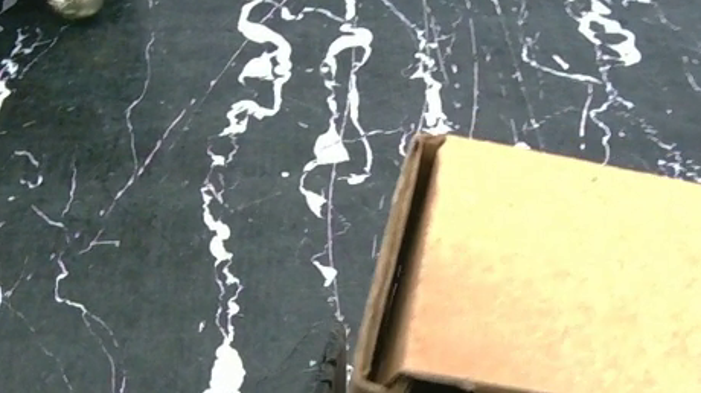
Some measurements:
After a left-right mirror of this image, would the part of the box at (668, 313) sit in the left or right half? left
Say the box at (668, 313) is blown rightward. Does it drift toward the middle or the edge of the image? the edge
